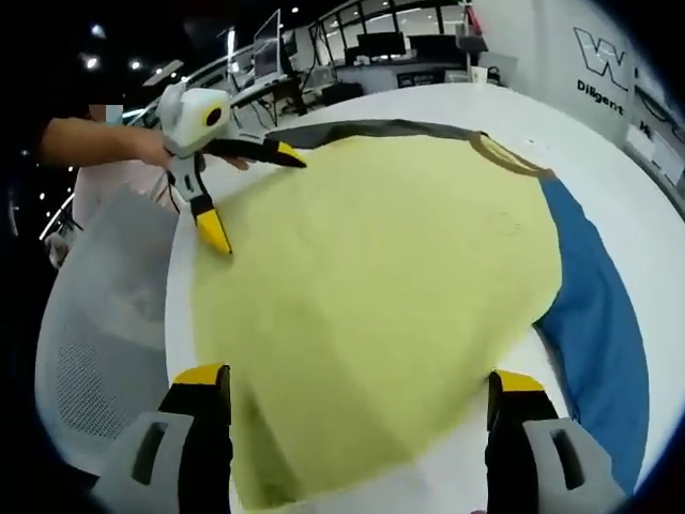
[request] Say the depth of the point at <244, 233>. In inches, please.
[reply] 9.0
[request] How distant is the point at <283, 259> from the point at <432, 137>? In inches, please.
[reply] 10.6
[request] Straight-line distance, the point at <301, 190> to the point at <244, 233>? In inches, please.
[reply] 3.3
